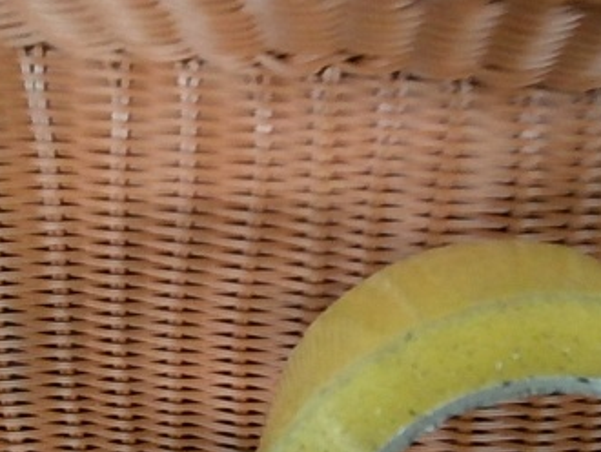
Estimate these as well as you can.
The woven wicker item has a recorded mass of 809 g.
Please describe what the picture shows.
The picture shows part of a yellow, ring-shaped object resembling a roll of tape against a brown woven wicker surface.
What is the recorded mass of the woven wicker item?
The recorded mass of the woven wicker item is 809 g.
From where this photo was taken, how far away is the tape at pixel <552, 358> (cm)? Round it.
It's about 11 centimetres away.
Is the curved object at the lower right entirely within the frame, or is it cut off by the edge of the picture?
It is cut off by the edge of the picture.
